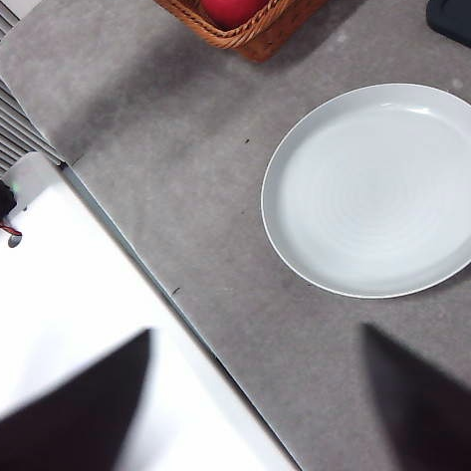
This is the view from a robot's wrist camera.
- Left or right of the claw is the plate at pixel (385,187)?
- Right
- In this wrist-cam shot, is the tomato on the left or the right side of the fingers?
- Left
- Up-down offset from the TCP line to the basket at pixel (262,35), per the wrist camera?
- Up by 9.0 centimetres
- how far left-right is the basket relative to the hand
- Right by 0.6 centimetres
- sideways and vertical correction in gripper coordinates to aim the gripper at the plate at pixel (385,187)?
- Right by 10.4 centimetres; down by 2.6 centimetres
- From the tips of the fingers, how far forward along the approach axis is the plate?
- 24.4 centimetres
